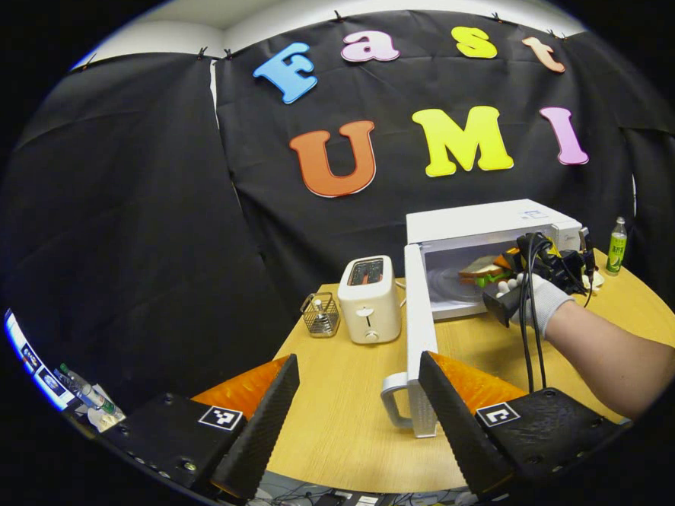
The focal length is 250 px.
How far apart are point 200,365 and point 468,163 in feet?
4.025

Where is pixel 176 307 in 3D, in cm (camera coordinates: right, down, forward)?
(-52.6, 19.5, 63.9)

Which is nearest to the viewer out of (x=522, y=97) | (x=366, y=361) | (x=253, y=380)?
(x=253, y=380)

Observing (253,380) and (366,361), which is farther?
(366,361)

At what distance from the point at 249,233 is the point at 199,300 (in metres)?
0.330

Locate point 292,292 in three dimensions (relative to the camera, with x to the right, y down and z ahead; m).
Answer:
(-0.182, 0.179, 0.953)

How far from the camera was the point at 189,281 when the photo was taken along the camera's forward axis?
0.682 m

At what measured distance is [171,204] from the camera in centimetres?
63.2

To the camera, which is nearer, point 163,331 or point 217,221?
point 163,331

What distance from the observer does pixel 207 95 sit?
65.3cm

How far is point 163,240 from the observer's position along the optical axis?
0.617m

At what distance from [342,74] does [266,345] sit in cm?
120.3

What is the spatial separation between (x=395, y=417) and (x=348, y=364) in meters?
0.226

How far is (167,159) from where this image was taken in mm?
597

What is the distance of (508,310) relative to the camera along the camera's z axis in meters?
0.246

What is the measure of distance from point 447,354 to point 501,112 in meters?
0.912

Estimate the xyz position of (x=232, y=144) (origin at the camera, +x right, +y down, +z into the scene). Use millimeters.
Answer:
(-409, -463, 775)

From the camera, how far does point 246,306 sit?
0.839m

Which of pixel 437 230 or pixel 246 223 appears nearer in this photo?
pixel 437 230

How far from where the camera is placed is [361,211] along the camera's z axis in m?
0.804

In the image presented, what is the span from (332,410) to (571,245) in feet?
1.986

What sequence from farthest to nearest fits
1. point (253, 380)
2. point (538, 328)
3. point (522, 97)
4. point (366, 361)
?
point (522, 97)
point (366, 361)
point (538, 328)
point (253, 380)

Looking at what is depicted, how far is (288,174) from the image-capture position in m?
0.795
